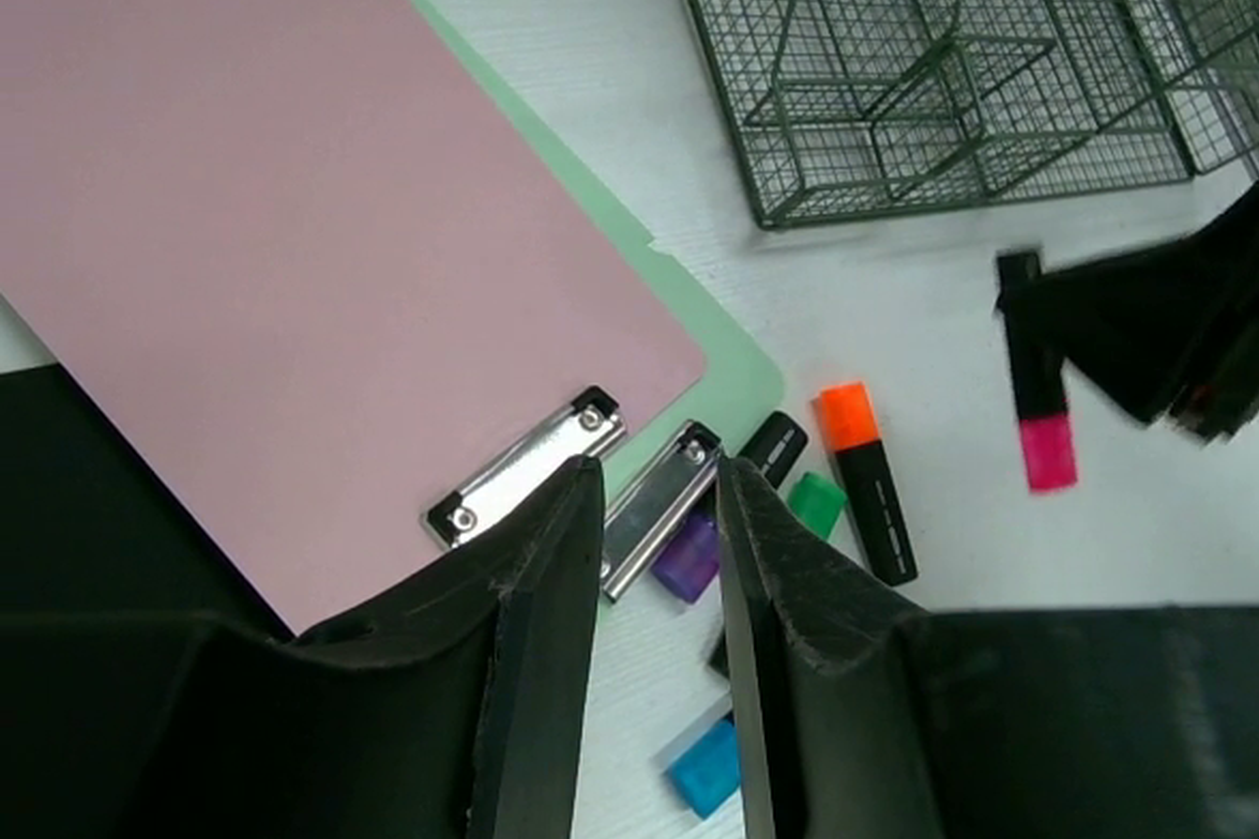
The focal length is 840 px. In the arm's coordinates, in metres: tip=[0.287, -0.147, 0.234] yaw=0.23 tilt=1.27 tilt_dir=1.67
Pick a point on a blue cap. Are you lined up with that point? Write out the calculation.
Blue cap: at (707, 775)
Where the gripper would land if it went straight down: (471, 595)
Gap right in the image: about 0.102 m
Gap up in the image: about -0.071 m
Image right, in the arm's axes = (cos(yaw), sin(yaw)) = (cos(0.23), sin(0.23)) = (0.974, 0.228)
Image up, in the arm's axes = (-sin(yaw), cos(yaw)) = (-0.228, 0.974)
Move = gap right * image right + gap up * image up = 0.102 * (0.974, 0.228) + (-0.071) * (-0.228, 0.974) = (0.116, -0.046) m
Target = tip + move = (0.287, -0.147) + (0.116, -0.046) = (0.403, -0.193) m
Distance to move = sqrt(0.116^2 + (-0.046)^2) = 0.125 m
Lined up (within 0.02 m)? 0.125 >= 0.02, so no
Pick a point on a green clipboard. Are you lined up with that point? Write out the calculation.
Green clipboard: at (739, 390)
Where the gripper would land if it went straight down: (471, 595)
Gap right in the image: about 0.124 m
Gap up in the image: about 0.105 m
Image right, in the arm's axes = (cos(yaw), sin(yaw)) = (cos(0.23), sin(0.23)) = (0.974, 0.228)
Image up, in the arm's axes = (-sin(yaw), cos(yaw)) = (-0.228, 0.974)
Move = gap right * image right + gap up * image up = 0.124 * (0.974, 0.228) + 0.105 * (-0.228, 0.974) = (0.097, 0.131) m
Target = tip + move = (0.287, -0.147) + (0.097, 0.131) = (0.384, -0.016) m
Distance to move = sqrt(0.097^2 + 0.131^2) = 0.163 m
Lined up (within 0.02 m)? 0.163 >= 0.02, so no
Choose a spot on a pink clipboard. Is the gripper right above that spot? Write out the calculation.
Pink clipboard: at (287, 245)
Where the gripper would land if it went straight down: (471, 595)
Gap right in the image: about -0.089 m
Gap up in the image: about 0.140 m
Image right, in the arm's axes = (cos(yaw), sin(yaw)) = (cos(0.23), sin(0.23)) = (0.974, 0.228)
Image up, in the arm's axes = (-sin(yaw), cos(yaw)) = (-0.228, 0.974)
Move = gap right * image right + gap up * image up = -0.089 * (0.974, 0.228) + 0.140 * (-0.228, 0.974) = (-0.119, 0.116) m
Target = tip + move = (0.287, -0.147) + (-0.119, 0.116) = (0.168, -0.031) m
Distance to move = sqrt((-0.119)^2 + 0.116^2) = 0.166 m
Lined up (within 0.02 m)? 0.166 >= 0.02, so no
